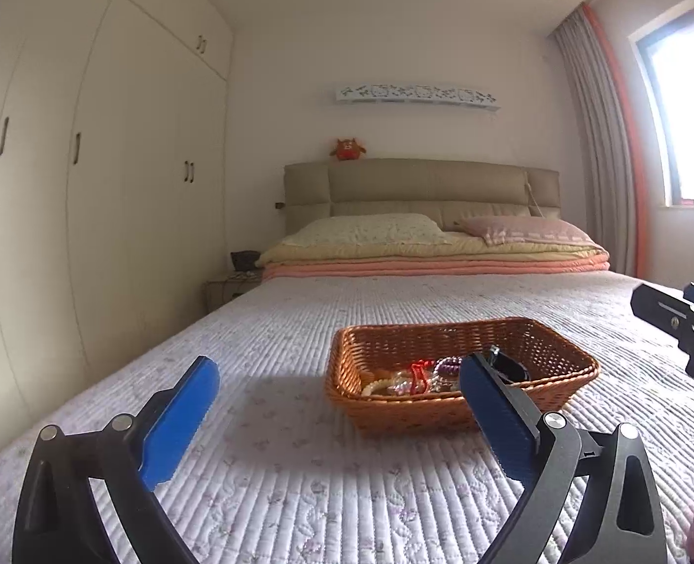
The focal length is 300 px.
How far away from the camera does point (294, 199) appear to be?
1810mm

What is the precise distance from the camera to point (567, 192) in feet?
5.85

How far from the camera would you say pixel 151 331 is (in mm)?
1228

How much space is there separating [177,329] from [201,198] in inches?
32.16

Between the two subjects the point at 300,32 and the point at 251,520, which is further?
the point at 300,32

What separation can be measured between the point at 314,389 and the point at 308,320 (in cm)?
29.2

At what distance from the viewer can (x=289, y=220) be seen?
182.6 cm

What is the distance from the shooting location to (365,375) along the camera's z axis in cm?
36.6

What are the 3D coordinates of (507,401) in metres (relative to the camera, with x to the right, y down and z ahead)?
(0.048, 0.036, 0.077)

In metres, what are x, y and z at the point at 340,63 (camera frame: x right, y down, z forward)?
(-0.039, -1.559, 1.766)

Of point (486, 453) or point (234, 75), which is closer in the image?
point (486, 453)

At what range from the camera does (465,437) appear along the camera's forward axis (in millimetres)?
247

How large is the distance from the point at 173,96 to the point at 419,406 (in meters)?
1.83

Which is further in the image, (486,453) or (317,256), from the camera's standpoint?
(317,256)

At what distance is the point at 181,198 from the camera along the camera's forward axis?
147.8cm

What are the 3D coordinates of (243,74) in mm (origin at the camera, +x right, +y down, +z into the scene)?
(-780, -1579, 1817)

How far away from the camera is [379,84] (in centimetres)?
172.0

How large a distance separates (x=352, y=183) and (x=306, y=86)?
2.812 feet

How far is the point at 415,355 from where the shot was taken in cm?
38.8

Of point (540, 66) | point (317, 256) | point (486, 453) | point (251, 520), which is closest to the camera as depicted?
point (251, 520)

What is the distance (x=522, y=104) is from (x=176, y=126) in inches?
92.46

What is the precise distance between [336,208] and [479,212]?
34.13 inches

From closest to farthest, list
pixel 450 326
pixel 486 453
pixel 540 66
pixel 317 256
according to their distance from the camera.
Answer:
pixel 486 453 < pixel 450 326 < pixel 317 256 < pixel 540 66
